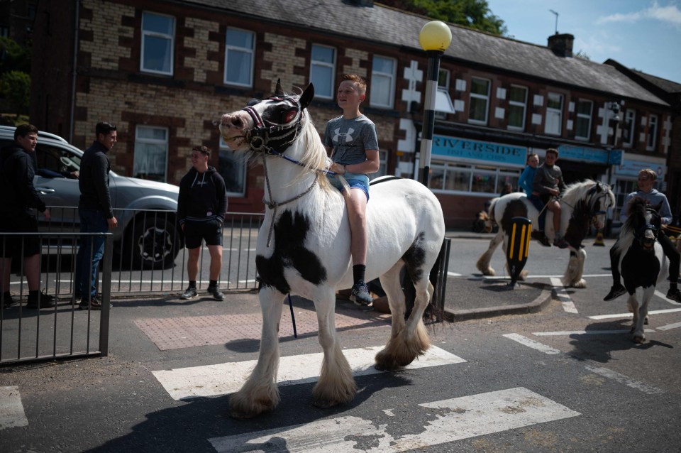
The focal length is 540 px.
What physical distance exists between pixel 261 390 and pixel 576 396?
276cm

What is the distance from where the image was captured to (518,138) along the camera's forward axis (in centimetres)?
2564

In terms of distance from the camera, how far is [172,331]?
19.7ft

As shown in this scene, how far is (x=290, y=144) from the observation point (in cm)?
394

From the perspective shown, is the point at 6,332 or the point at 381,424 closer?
the point at 381,424

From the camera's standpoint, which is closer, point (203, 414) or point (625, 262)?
point (203, 414)

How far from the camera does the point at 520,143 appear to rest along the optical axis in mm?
25891

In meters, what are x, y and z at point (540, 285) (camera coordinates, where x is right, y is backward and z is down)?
(3.72, -9.94, 1.10)

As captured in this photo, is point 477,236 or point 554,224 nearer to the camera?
point 554,224

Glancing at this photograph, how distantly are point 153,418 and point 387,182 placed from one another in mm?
2944

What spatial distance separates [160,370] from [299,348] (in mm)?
1499

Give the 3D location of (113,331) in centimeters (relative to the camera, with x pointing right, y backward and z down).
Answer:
(-249, -588, 115)

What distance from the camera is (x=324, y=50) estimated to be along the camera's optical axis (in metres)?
20.8

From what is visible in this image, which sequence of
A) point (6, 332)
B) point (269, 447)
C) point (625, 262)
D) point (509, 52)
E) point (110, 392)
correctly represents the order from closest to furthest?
point (269, 447) < point (110, 392) < point (6, 332) < point (625, 262) < point (509, 52)

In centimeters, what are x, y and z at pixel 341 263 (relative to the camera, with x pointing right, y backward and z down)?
(1, -412, 29)

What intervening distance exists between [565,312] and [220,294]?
528cm

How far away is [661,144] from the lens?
3136cm

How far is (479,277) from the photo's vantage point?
36.0 feet

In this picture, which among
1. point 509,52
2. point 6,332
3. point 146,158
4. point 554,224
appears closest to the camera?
point 6,332

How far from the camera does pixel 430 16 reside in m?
38.8

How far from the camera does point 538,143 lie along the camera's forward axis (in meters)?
26.2

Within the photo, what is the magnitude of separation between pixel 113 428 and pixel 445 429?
91.6 inches

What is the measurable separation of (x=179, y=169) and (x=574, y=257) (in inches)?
515
